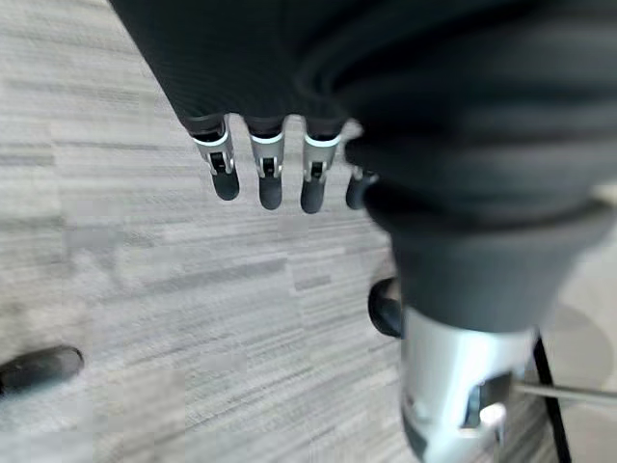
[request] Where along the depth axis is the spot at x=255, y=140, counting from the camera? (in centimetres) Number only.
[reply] 15.1
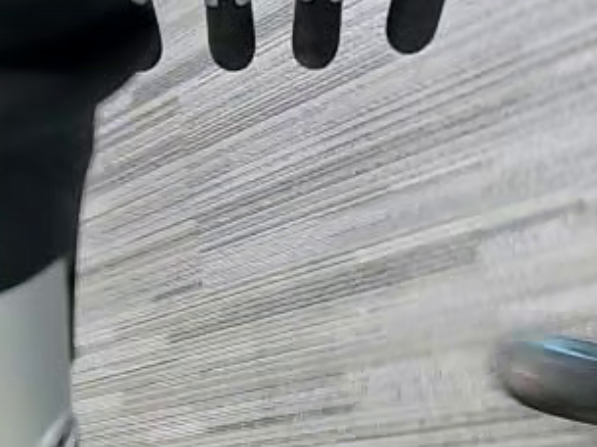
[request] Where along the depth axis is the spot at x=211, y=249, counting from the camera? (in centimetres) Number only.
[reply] 75.2
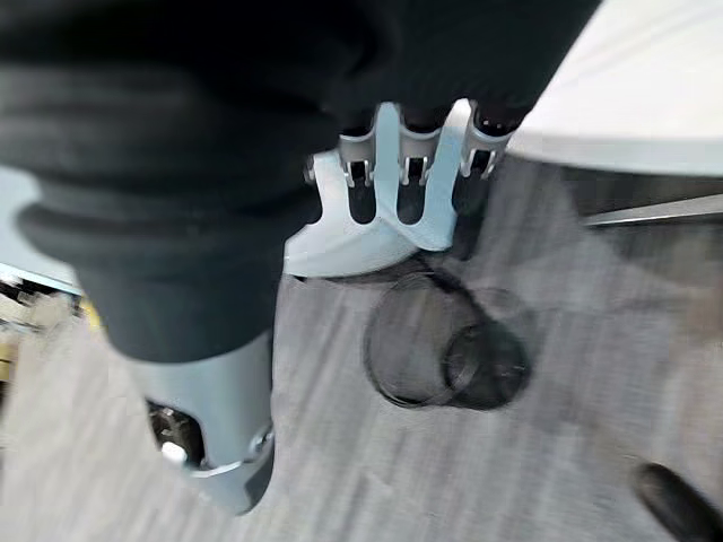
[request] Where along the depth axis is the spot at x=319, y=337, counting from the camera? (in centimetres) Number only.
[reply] 101.8
